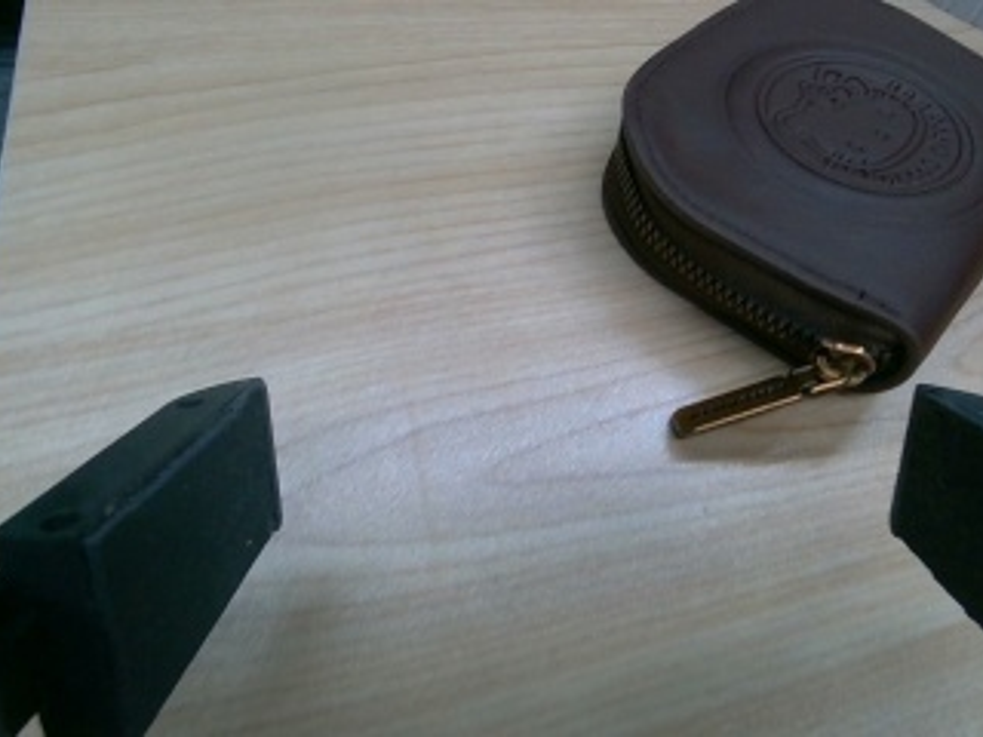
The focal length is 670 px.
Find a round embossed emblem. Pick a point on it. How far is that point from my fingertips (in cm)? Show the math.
Where the fingertips would meet: pixel (576, 413), depth ≈ 11.4 cm
Round embossed emblem: pixel (855, 121), depth ≈ 14.9 cm
Forward = object depth - fingertip depth = 14.9 - 11.4 = 3.5 cm
Right of the fingertips ≈ 6.6 cm
Down from the fingertips ≈ -6.3 cm
Straight-line distance = sqrt(forward^2 + right^2 + down^2) = sqrt(3.5^2 + 6.6^2 + (-6.3)^2) = 9.8 cm
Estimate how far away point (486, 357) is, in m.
0.137
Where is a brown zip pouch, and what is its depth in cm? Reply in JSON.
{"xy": [837, 158], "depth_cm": 14.2}
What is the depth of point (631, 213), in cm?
14.8
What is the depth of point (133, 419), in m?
0.121
